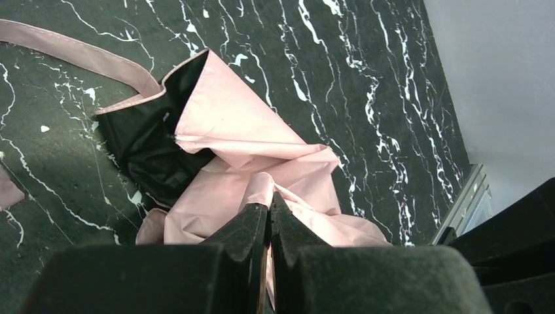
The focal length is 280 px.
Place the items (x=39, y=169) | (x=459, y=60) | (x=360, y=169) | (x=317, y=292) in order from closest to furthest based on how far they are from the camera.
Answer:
(x=317, y=292) → (x=39, y=169) → (x=360, y=169) → (x=459, y=60)

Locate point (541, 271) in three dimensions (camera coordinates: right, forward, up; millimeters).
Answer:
(127, 132, -53)

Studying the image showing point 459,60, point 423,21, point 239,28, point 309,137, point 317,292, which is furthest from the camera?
point 459,60

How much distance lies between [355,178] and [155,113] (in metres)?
0.255

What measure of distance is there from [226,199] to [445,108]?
0.489 meters

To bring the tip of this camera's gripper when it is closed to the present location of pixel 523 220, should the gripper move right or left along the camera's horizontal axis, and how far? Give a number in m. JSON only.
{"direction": "right", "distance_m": 0.117}

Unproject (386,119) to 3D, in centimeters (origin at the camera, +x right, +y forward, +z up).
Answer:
(16.4, 40.7, 5.8)

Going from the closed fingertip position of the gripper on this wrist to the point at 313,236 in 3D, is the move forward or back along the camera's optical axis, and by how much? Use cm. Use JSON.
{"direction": "back", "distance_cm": 6.8}

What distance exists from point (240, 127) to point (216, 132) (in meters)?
0.020

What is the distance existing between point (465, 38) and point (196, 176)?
20.73 inches

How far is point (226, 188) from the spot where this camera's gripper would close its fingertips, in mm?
68

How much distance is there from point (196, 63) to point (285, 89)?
103mm

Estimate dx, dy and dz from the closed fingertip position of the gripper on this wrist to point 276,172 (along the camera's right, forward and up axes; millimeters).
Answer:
(5, 66, 8)

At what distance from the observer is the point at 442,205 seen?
0.507 m

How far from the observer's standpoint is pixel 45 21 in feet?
0.599

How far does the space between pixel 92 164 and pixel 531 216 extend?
25.4cm

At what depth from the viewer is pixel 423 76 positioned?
47.2 centimetres

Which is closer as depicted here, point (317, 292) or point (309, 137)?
point (317, 292)

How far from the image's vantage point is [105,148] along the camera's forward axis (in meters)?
0.202

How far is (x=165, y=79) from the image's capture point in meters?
0.221

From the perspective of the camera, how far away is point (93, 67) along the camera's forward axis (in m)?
0.197

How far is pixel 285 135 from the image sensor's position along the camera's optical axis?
0.785 feet

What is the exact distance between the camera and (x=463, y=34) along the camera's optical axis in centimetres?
48.5

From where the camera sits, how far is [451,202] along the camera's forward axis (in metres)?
0.529

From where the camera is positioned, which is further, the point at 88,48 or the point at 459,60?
the point at 459,60

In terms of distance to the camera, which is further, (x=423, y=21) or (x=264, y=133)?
(x=423, y=21)

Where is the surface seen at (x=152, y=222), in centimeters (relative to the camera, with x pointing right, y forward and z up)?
(-9.0, 21.2, -4.7)
